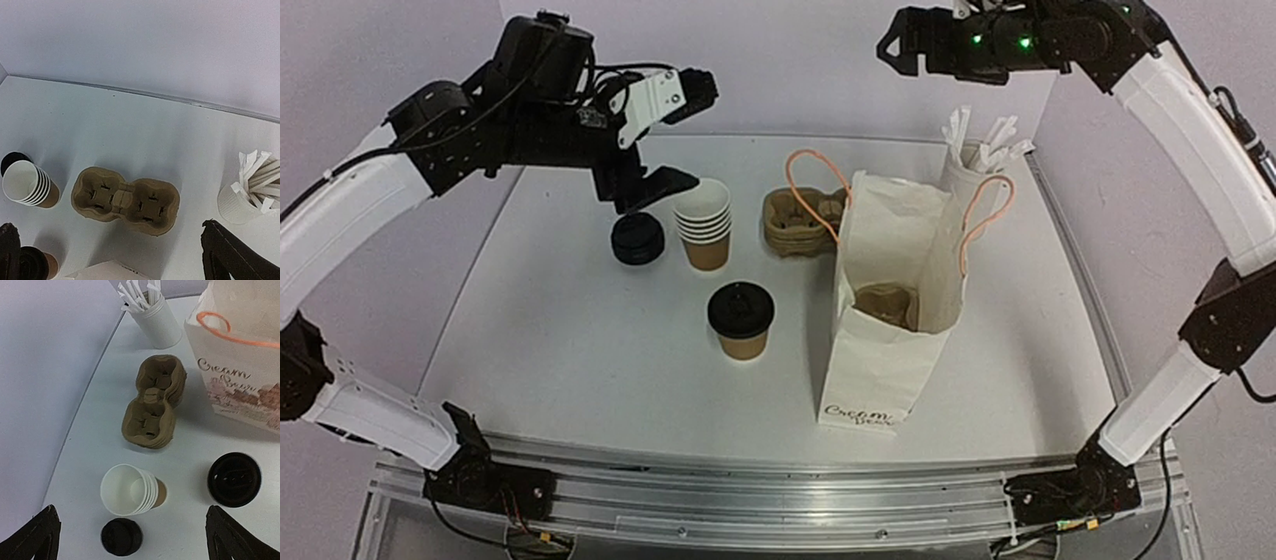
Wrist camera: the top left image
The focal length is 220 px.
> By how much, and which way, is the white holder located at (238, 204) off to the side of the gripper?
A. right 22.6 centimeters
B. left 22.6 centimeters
A
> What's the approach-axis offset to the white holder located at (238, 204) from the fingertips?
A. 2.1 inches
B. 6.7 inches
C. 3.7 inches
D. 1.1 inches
B
